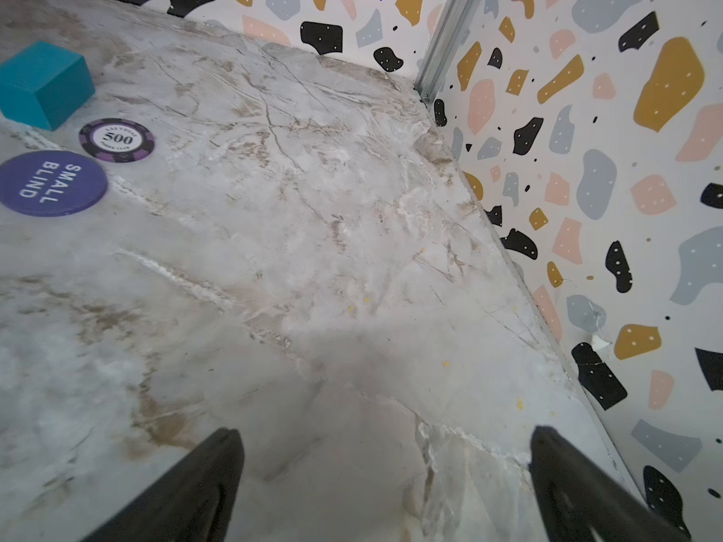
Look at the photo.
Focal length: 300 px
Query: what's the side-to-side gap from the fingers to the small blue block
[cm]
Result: Maybe 21.0 cm left.
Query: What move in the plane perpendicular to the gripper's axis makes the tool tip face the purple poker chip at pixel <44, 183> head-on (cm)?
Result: Move 19.8 cm left and 5.1 cm up.
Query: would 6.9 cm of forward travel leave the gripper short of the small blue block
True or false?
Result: True
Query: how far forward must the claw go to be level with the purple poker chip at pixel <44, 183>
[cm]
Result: 11.2 cm ahead.
